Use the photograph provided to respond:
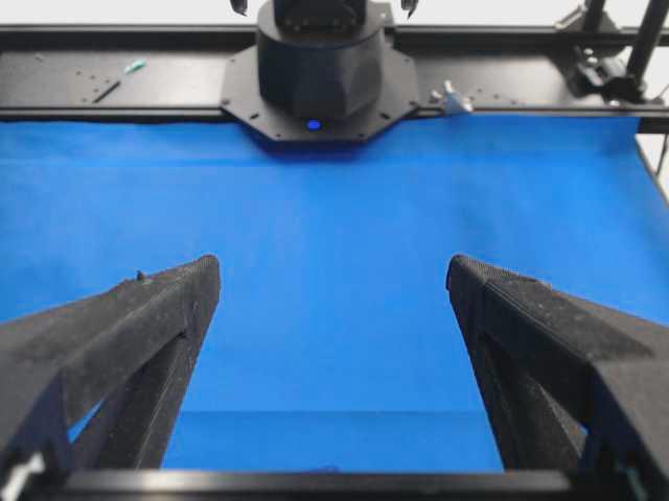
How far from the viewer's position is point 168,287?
0.438 feet

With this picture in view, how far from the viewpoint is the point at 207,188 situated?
0.59m

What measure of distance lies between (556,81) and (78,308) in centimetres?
69.4

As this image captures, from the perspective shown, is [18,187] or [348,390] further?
[18,187]

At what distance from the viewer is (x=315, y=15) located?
594 millimetres

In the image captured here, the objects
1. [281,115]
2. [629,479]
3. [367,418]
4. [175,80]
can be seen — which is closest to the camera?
[629,479]

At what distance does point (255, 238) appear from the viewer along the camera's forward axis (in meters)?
0.55

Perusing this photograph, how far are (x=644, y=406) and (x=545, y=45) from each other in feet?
2.48

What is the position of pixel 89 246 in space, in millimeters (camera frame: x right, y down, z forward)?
(-190, 0, 540)

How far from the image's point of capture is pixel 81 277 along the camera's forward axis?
51.8 cm

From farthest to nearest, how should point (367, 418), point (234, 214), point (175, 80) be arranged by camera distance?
point (175, 80), point (234, 214), point (367, 418)

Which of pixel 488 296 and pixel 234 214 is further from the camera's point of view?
pixel 234 214

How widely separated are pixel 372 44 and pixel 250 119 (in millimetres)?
132

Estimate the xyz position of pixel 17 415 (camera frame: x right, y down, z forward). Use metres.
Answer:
(-0.041, 0.023, 0.089)

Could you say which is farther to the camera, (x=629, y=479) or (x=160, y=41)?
(x=160, y=41)

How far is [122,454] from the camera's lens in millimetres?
124

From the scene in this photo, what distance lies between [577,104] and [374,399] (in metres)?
0.40

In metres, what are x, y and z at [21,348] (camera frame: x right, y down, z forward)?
(-0.045, 0.015, 0.098)

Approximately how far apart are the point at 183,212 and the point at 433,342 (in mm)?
239

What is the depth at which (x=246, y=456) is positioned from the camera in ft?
1.36

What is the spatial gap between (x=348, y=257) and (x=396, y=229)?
53 mm

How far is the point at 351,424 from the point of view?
0.43 metres

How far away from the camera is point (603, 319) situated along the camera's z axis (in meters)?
0.11
